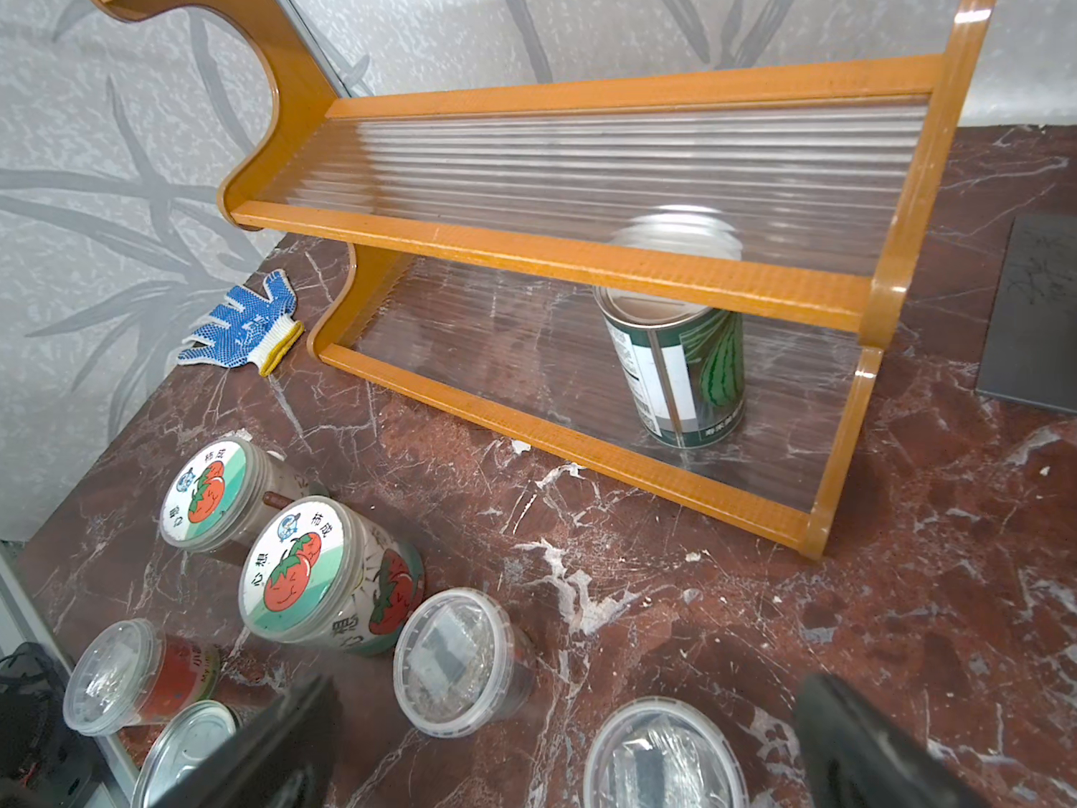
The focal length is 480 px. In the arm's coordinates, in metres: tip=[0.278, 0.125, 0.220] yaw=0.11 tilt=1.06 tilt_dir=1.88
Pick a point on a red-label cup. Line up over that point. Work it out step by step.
Red-label cup: at (116, 672)
Where the gripper would land: (679, 724)
Offset right in the image: about -0.391 m
Offset up in the image: about 0.031 m
Image right, in the arm's axes = (cos(yaw), sin(yaw)) = (cos(0.11), sin(0.11)) = (0.994, 0.110)
Image up, in the arm's axes = (-sin(yaw), cos(yaw)) = (-0.110, 0.994)
Move = offset right * image right + offset up * image up = -0.391 * (0.994, 0.110) + 0.031 * (-0.110, 0.994) = (-0.392, -0.012) m
New position = tip + move = (0.278, 0.125) + (-0.392, -0.012) = (-0.114, 0.113) m
Length of the move = sqrt((-0.392)^2 + (-0.012)^2) = 0.392 m
Lined up before moving (within 0.02 m)? 0.392 >= 0.02, so no
